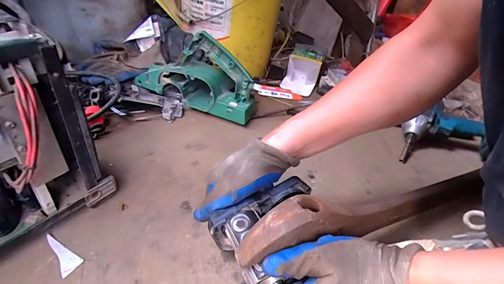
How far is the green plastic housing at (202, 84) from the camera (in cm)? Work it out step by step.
Edge pixels: (148, 67), (255, 112)
Actual size ≈ 26.6 cm
Size in pixels = √((255 − 148)² + (112 − 67)²) = 116 px
Focal length ≈ 290 px
Distance from the camera = focal length × actual size / size in pixels = 290 × 26.6 / 116 = 66.5 cm
